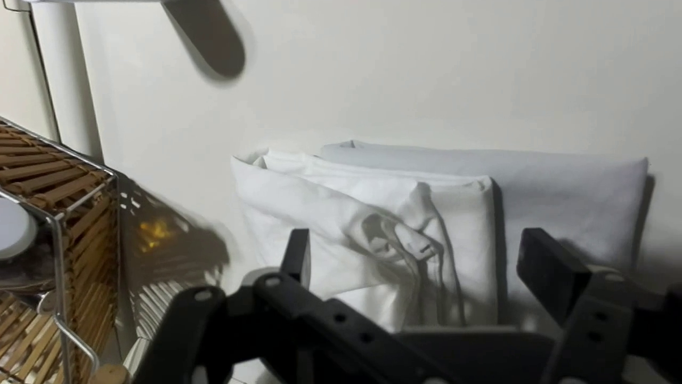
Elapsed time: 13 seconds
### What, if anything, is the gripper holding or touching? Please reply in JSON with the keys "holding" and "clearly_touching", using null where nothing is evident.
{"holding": null, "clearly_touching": null}

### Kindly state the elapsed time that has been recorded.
The recorded elapsed time is 13 seconds.

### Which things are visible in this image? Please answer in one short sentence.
A folded white cloth with a cord, a folded pale-grey cloth, a woven basket with a metal frame, a white-lidded container and a black gripper are visible.

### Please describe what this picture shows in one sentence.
The picture shows a black gripper in front of two folded pieces of fabric, one white and one pale grey, on a pale surface, with a woven basket at the left edge.

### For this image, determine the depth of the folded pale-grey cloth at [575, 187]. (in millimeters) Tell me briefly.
Around 176 millimetres.

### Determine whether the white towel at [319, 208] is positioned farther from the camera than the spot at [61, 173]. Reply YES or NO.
NO.

